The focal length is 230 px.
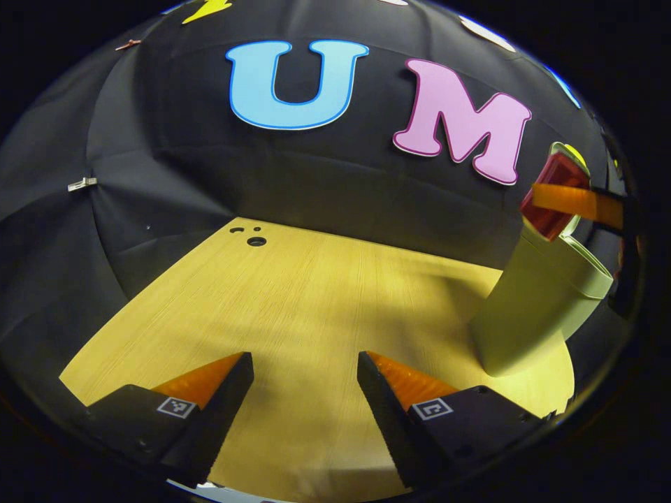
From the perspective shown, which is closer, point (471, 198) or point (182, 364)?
point (182, 364)

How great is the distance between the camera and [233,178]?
0.544 meters

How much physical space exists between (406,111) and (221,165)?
19.52 inches

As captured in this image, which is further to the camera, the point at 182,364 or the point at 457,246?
the point at 457,246

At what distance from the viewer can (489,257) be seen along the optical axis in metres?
0.626

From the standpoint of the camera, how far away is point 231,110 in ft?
1.306

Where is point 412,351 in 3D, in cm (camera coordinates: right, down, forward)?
(14.4, 19.9, 34.8)

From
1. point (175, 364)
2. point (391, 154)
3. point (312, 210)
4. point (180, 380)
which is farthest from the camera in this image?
point (312, 210)

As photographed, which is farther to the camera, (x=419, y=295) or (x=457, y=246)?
(x=457, y=246)

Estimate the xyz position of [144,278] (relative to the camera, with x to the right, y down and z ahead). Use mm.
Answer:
(-625, 98, 537)

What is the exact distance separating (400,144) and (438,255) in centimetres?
41.5

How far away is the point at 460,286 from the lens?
1.883ft

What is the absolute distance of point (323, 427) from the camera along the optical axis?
203mm

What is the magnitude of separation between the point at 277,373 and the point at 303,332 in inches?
3.92

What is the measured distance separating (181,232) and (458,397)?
0.778 metres

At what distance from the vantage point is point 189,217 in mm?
587

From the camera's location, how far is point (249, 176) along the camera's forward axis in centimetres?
54.0

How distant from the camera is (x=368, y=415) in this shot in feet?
0.751

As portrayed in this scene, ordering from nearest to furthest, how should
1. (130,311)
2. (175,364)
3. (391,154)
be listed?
(175,364)
(130,311)
(391,154)

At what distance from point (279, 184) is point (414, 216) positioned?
375 mm

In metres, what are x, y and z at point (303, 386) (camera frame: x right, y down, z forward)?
(-0.038, 0.216, 0.260)

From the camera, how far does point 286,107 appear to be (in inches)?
15.83

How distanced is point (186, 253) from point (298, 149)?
52.5 centimetres
